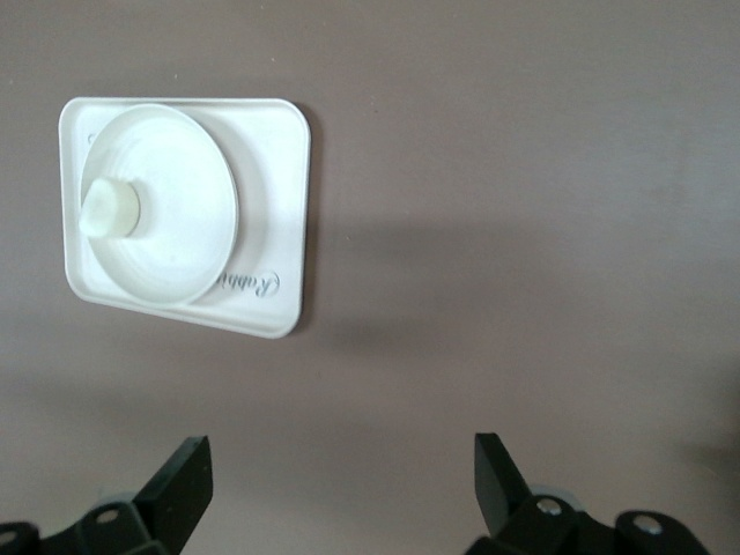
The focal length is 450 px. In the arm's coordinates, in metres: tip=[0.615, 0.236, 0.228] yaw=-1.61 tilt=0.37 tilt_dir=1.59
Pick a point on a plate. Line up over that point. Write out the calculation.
Plate: pixel (155, 149)
Where the gripper would land: (455, 314)
Offset right in the image ≈ -0.303 m
Offset up in the image ≈ 0.152 m
Image right, in the arm's axes = (cos(yaw), sin(yaw)) = (cos(-1.61), sin(-1.61)) = (-0.039, -0.999)
Image up, in the arm's axes = (-sin(yaw), cos(yaw)) = (0.999, -0.039)
Move = offset right × image right + offset up × image up = -0.303 × (-0.039, -0.999) + 0.152 × (0.999, -0.039) = (0.164, 0.297) m
New position = tip + move = (0.615, 0.236) + (0.164, 0.297) = (0.779, 0.533) m
Length of the move = √(0.164² + 0.297²) = 0.339 m
Lined up already (within 0.02 m)? 0.339 ≥ 0.02, so no
